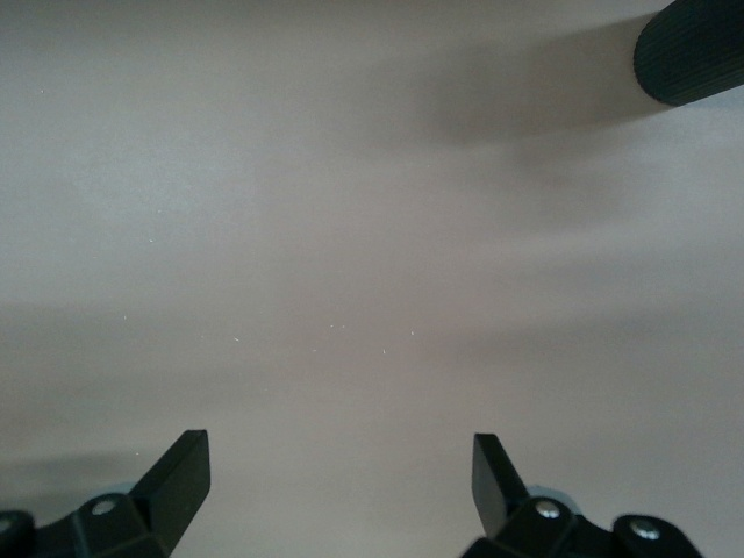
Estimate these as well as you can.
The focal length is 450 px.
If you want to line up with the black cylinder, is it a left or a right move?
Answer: Right
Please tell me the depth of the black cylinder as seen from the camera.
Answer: 37.5 centimetres
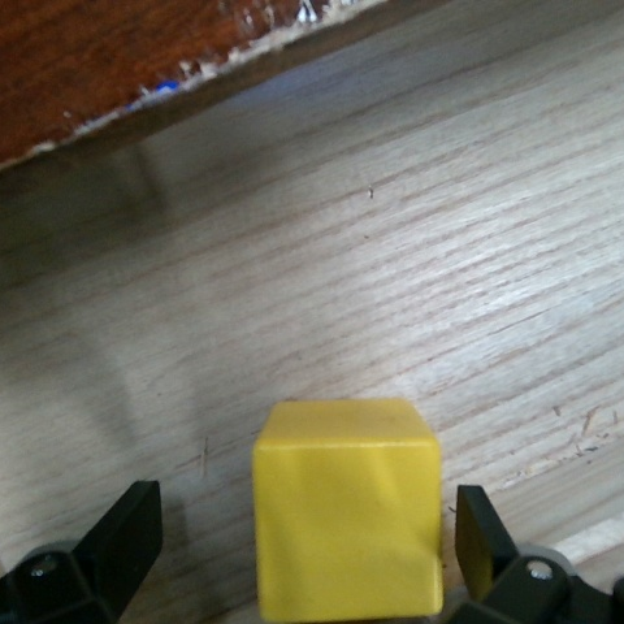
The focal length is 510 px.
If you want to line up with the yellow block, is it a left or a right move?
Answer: Right
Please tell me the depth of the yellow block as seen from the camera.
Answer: 13.1 centimetres
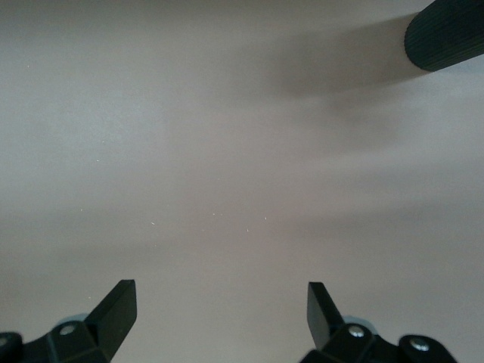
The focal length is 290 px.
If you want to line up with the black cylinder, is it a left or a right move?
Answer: Right
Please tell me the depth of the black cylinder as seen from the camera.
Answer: 36.8 centimetres
